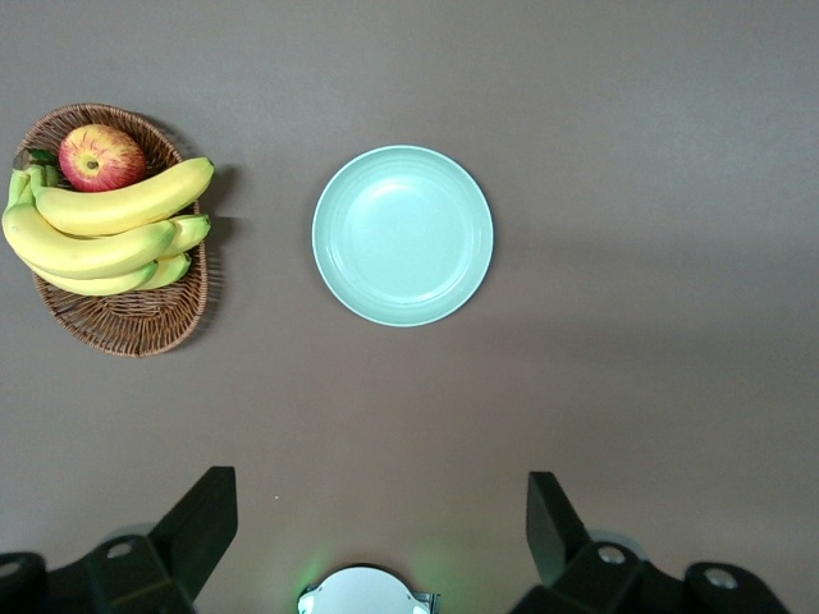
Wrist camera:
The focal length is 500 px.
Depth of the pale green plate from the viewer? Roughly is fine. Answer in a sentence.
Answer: It's about 0.56 metres away.
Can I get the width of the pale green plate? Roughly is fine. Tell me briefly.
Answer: 0.20 metres or so.
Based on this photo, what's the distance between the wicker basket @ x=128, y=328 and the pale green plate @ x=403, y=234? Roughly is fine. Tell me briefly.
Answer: Best guess: 0.35 metres.
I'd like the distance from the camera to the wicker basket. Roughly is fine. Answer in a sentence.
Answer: It's about 0.60 metres away.
